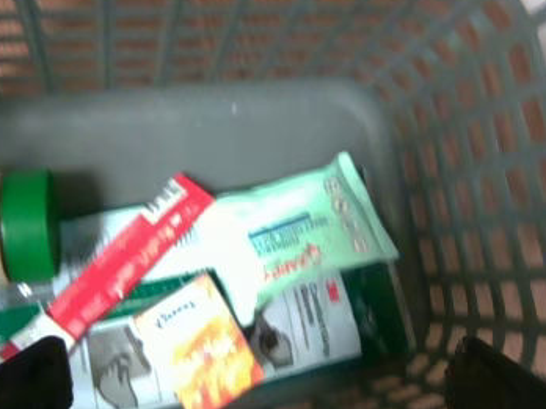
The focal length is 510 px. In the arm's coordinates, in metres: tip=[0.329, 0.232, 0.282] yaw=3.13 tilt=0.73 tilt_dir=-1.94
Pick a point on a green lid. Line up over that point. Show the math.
Green lid: at (29, 217)
Going straight down, the gripper lands at: (141, 317)
Gap right in the picture: about -0.065 m
Gap up in the picture: about 0.052 m
Picture right, in the arm's axes = (cos(yaw), sin(yaw)) = (cos(3.13), sin(3.13)) = (-1.000, 0.012)
Picture up, in the arm's axes = (-sin(yaw), cos(yaw)) = (-0.012, -1.000)
Move = gap right * picture right + gap up * picture up = -0.065 * (-1.000, 0.012) + 0.052 * (-0.012, -1.000) = (0.064, -0.053) m
Goal = tip + move = (0.329, 0.232) + (0.064, -0.053) = (0.393, 0.179) m
Distance to move = sqrt(0.064^2 + (-0.053)^2) = 0.083 m
Lined up already (within 0.02 m)? 0.083 >= 0.02, so no
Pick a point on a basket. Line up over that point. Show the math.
Basket: at (499, 44)
Going straight down, the gripper lands at: (141, 317)
Gap right in the picture: about 0.189 m
Gap up in the picture: about 0.160 m
Picture right, in the arm's axes = (cos(yaw), sin(yaw)) = (cos(3.13), sin(3.13)) = (-1.000, 0.012)
Picture up, in the arm's axes = (-sin(yaw), cos(yaw)) = (-0.012, -1.000)
Move = gap right * picture right + gap up * picture up = 0.189 * (-1.000, 0.012) + 0.160 * (-0.012, -1.000) = (-0.191, -0.158) m
Goal = tip + move = (0.329, 0.232) + (-0.191, -0.158) = (0.138, 0.074) m
Distance to move = sqrt((-0.191)^2 + (-0.158)^2) = 0.248 m
Lined up already (within 0.02 m)? 0.248 >= 0.02, so no
